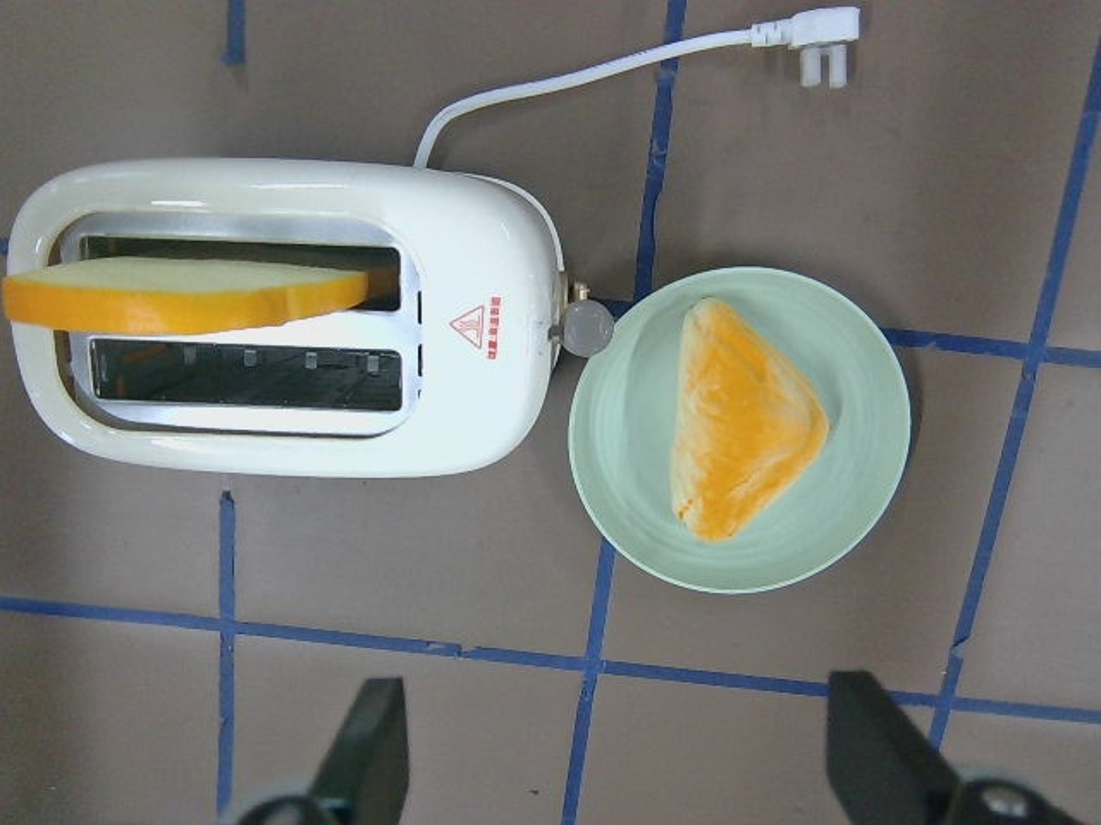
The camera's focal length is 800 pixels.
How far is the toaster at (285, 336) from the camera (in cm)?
32.8
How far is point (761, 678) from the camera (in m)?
0.530
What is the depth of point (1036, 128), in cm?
44.6
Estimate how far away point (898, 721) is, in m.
0.127
